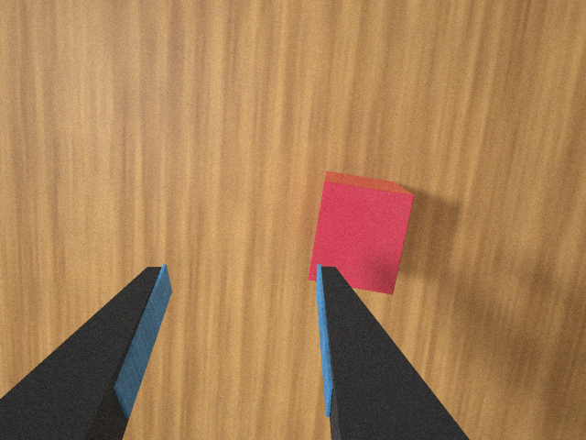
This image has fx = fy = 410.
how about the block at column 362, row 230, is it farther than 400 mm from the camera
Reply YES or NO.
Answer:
NO
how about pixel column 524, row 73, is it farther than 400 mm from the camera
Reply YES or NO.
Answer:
NO
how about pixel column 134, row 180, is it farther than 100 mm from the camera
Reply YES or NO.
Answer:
YES
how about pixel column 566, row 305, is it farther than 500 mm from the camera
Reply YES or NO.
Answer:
NO
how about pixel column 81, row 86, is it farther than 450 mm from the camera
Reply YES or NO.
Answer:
NO
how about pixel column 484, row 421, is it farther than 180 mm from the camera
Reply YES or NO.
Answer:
YES
